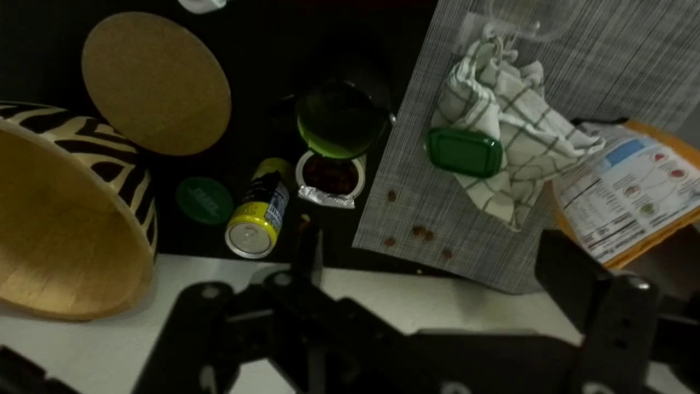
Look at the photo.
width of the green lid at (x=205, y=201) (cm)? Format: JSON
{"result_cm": 8.6}
